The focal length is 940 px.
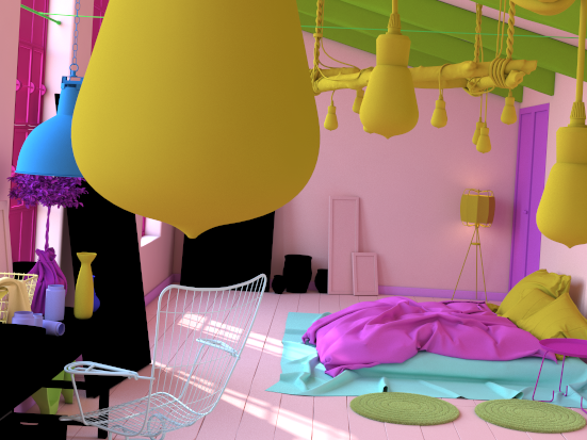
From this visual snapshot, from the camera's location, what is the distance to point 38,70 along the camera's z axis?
23.2 feet

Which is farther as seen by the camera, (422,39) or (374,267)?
(374,267)

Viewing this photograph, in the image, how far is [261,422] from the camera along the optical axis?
6619mm

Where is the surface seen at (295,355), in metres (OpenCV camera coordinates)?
(0.02, 1.23, 8.72)

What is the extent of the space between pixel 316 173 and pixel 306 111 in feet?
40.0

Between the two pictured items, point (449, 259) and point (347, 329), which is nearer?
point (347, 329)

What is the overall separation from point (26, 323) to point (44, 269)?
1023mm

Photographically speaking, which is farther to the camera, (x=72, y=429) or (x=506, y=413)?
(x=506, y=413)

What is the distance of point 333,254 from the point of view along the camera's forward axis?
12.4m

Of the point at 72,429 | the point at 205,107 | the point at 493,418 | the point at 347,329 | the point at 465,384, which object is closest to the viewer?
the point at 205,107

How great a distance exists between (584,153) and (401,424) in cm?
560

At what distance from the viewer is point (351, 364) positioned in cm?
801

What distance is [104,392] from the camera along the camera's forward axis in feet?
19.9

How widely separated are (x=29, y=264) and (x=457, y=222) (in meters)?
7.00

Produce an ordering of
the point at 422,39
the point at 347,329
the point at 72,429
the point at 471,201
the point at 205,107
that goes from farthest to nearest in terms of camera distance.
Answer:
the point at 471,201 → the point at 422,39 → the point at 347,329 → the point at 72,429 → the point at 205,107

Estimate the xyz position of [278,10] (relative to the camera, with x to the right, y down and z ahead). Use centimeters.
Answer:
(-1, -8, 37)

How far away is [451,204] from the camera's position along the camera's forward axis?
1252 centimetres

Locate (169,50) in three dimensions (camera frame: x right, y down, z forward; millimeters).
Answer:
(-46, -63, 347)

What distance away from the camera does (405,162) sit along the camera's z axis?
12.5 m

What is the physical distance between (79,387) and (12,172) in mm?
1575

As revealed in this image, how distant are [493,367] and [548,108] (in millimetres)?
3915

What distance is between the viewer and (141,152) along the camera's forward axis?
13.7 inches

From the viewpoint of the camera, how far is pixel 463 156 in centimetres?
1246
